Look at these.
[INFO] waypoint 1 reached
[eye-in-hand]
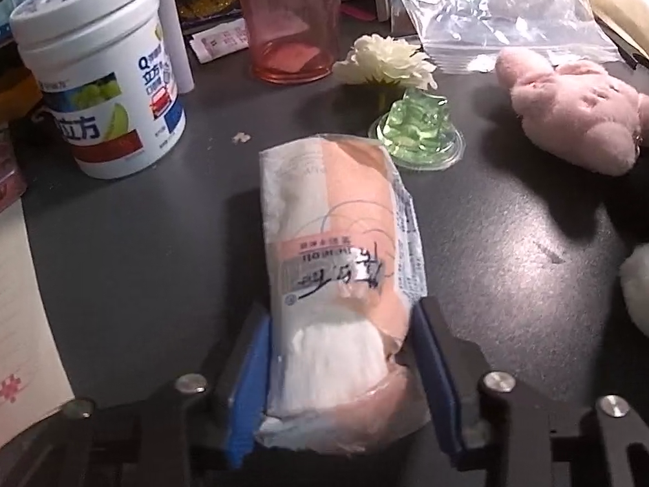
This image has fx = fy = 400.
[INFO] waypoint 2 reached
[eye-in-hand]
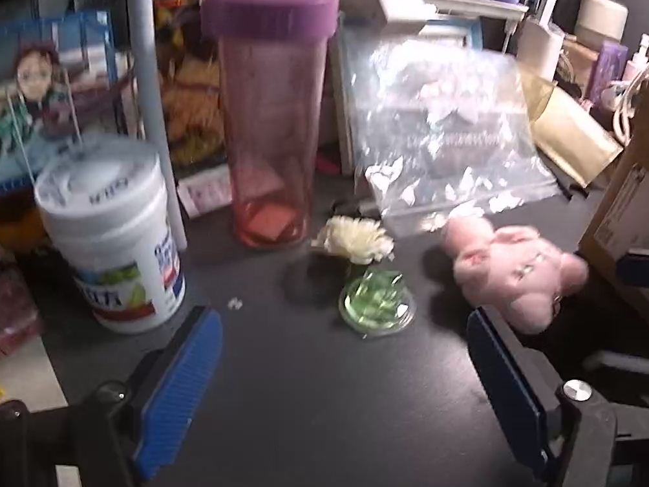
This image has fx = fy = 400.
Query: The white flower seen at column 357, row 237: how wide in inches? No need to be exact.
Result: 2 in
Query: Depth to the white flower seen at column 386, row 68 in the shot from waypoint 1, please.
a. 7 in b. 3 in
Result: a
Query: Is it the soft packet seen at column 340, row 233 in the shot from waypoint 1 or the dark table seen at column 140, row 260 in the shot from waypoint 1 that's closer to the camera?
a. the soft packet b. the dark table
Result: a
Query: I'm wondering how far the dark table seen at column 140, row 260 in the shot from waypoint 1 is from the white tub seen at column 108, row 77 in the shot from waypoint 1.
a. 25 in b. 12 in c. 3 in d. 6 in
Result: c
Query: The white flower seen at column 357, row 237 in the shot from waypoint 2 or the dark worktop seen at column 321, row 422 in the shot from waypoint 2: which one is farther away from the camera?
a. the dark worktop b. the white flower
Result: b
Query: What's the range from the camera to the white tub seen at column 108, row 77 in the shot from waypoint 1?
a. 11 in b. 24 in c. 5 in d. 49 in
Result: c
